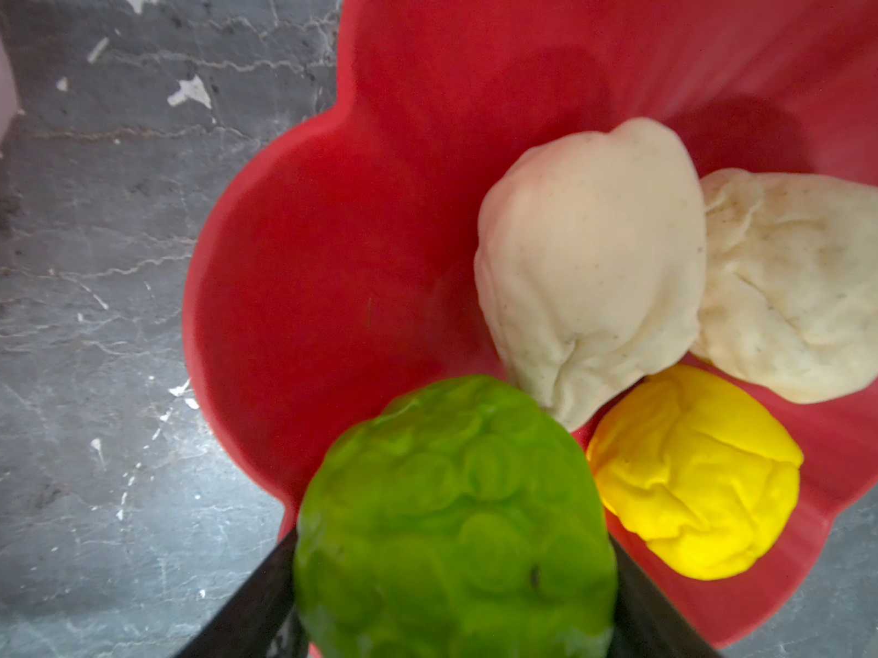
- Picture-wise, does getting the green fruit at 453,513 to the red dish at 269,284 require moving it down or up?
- up
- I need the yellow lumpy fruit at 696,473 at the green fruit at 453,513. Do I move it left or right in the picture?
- left
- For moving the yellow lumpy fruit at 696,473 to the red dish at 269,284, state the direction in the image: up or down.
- up
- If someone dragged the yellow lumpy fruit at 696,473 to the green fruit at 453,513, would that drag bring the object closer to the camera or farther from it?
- closer
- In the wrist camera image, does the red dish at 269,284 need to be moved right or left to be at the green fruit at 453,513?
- right
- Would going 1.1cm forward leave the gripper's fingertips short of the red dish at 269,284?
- yes
